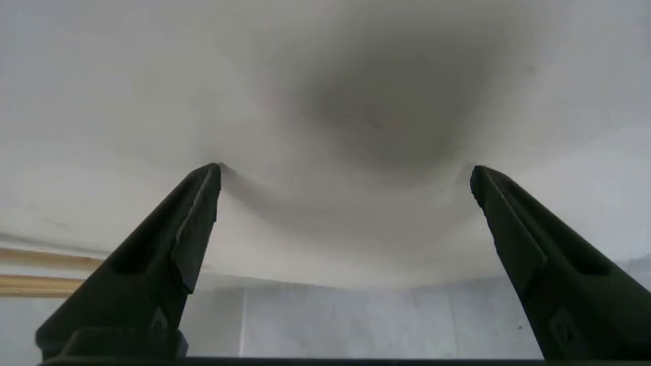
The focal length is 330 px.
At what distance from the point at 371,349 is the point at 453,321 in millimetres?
185

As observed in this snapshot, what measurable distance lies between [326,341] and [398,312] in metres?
0.193

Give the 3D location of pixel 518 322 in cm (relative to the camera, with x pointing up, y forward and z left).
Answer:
(-24.7, 57.8, -33.6)

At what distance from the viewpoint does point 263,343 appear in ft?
2.834

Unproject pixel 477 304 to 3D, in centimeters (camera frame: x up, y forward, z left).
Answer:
(-23.0, 62.1, -28.5)

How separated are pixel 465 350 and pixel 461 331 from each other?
0.102 feet

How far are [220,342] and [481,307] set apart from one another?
588 mm

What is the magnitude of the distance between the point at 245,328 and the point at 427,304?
46.9 centimetres

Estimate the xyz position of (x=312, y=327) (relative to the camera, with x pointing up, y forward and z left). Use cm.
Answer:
(-35.2, 80.0, 2.9)

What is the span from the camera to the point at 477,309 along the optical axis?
61.9cm

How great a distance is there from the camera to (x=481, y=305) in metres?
0.617

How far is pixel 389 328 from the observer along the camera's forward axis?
0.700 m

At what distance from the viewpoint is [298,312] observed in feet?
2.733

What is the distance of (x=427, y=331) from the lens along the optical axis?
0.656 meters

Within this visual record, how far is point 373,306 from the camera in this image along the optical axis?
2.403 ft

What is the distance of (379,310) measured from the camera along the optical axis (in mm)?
723

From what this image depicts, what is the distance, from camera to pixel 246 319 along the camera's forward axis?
0.863 metres
